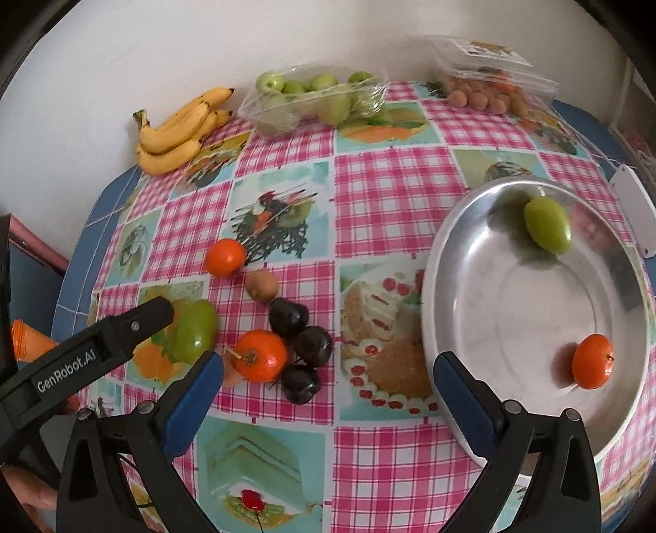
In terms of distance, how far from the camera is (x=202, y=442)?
162 mm

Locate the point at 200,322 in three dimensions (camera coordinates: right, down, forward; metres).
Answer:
(-0.099, 0.032, 0.177)

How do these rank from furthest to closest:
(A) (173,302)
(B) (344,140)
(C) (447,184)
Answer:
(B) (344,140), (A) (173,302), (C) (447,184)

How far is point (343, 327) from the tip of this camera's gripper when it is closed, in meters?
0.049

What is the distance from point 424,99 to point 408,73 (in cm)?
7.8

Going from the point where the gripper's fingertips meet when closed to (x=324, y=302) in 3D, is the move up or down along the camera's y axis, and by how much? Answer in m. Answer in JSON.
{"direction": "up", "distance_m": 0.021}

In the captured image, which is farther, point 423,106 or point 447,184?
point 423,106

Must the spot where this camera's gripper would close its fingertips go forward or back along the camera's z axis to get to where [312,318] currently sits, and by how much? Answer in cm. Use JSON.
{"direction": "forward", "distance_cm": 5.6}

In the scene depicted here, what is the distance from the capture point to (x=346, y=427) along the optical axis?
0.148 m

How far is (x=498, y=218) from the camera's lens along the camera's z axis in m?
0.166

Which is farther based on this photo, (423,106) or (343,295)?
(423,106)

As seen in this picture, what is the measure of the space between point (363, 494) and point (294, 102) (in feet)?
1.181

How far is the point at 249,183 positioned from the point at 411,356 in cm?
24.1

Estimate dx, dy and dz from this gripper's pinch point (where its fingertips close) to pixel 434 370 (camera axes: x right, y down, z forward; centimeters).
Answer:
(4.9, 0.5, -2.5)

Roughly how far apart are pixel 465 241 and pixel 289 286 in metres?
0.140

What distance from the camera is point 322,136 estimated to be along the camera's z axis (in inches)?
10.42

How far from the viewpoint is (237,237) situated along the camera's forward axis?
236mm

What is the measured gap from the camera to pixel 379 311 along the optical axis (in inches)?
6.86

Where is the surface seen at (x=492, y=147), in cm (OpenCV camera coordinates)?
(18.0, -14.6, 20.1)

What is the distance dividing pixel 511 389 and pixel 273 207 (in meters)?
0.258

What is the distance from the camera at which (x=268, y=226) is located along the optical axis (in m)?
0.230

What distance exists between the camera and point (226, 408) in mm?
171

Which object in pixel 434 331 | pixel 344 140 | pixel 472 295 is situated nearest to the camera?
pixel 434 331

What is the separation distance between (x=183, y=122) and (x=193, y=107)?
4.5cm

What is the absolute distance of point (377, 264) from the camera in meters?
0.188

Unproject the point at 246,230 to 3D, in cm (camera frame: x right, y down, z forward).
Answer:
(-8.0, -5.1, 23.6)

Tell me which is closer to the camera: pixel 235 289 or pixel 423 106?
pixel 235 289
